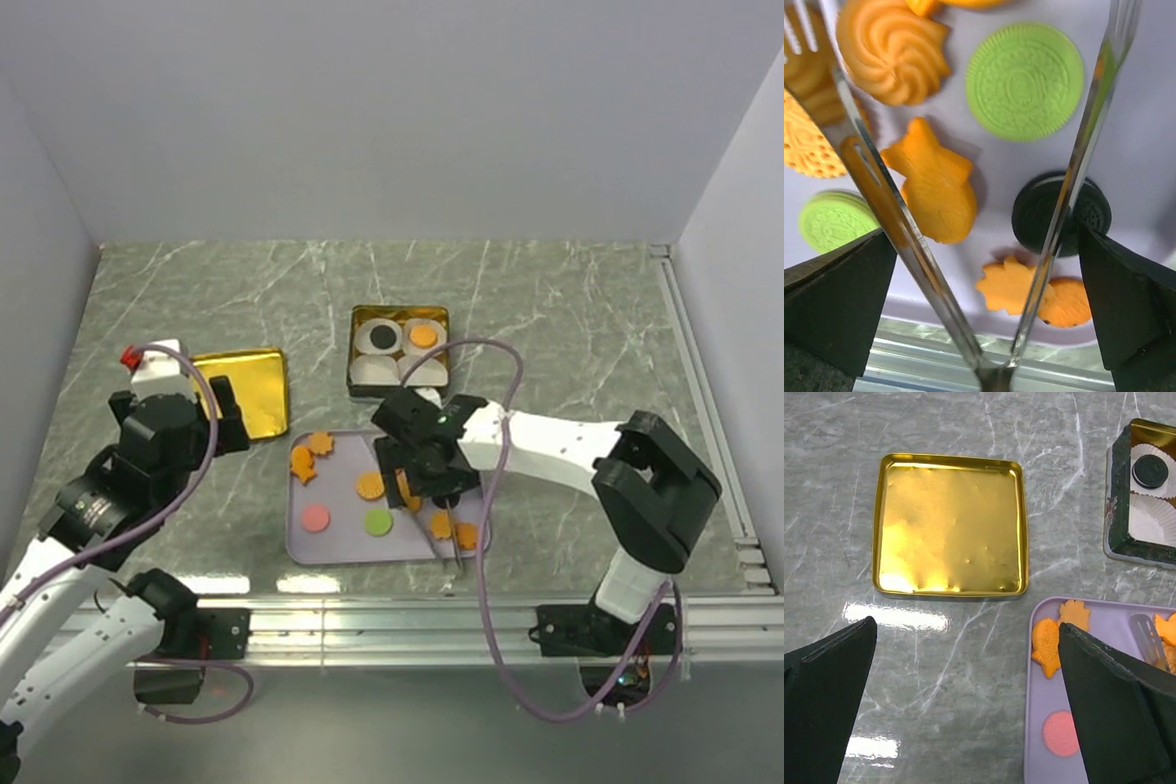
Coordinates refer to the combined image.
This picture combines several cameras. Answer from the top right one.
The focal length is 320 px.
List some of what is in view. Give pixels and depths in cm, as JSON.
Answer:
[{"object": "black cookie", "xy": [1044, 214], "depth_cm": 14.4}, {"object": "green cookie", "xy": [1024, 80], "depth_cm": 11.9}, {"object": "fish-shaped orange cookie", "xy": [934, 189], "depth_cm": 14.1}]

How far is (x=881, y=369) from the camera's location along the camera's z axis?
10.81 inches

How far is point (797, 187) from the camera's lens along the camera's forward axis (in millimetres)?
168

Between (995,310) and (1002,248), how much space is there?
4.2 cm

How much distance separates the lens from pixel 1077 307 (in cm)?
18.9

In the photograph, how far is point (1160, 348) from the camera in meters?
0.073

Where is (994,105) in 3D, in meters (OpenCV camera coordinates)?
(0.006, -0.035, 0.125)

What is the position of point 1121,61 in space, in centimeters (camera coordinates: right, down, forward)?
(5.1, -4.8, 11.2)

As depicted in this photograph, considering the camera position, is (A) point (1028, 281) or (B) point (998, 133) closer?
(B) point (998, 133)

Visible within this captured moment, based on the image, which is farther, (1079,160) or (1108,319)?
(1079,160)

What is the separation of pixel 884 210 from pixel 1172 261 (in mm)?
159

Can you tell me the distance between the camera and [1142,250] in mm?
167

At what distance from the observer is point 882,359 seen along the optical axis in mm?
266

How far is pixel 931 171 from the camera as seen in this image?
0.138m

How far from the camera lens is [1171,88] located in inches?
4.73

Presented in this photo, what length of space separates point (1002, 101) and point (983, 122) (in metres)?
0.012

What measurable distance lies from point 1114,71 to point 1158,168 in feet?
0.175

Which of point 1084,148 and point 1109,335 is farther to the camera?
point 1084,148
